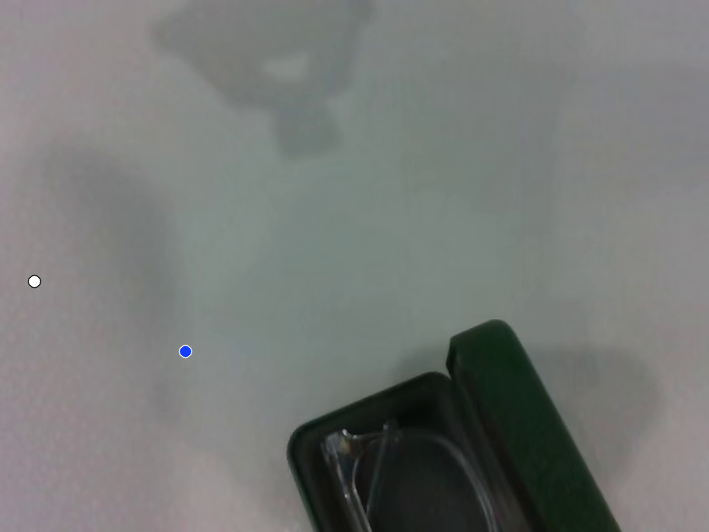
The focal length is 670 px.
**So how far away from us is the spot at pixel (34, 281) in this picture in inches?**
around 9.8 inches

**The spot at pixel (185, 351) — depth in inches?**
around 10.0 inches

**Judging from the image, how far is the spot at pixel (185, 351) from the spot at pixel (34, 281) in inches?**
around 2.4 inches

